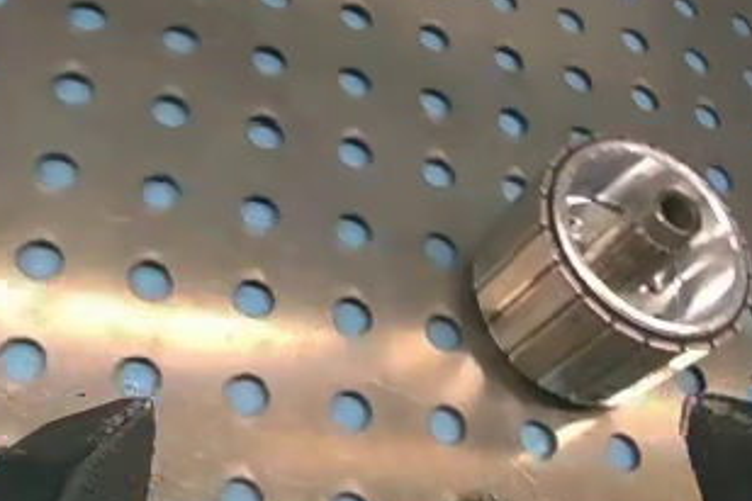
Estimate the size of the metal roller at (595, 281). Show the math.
True span ≈ 4.4 cm
Endpoints: (506, 351), (712, 192)
Span in the image = √((712 − 506)² + (351 − 192)²) = 260 px
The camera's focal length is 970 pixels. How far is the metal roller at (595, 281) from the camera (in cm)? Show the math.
Distance from the camera = focal length × true span / span in the image = 970 × 4.4 / 260 = 16.4 cm
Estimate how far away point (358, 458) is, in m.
0.158
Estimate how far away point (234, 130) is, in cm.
17.8
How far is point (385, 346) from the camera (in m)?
0.169
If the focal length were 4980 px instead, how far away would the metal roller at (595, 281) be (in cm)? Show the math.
Distance from the camera = focal length × true span / span in the image = 4980 × 4.4 / 260 = 84.3 cm
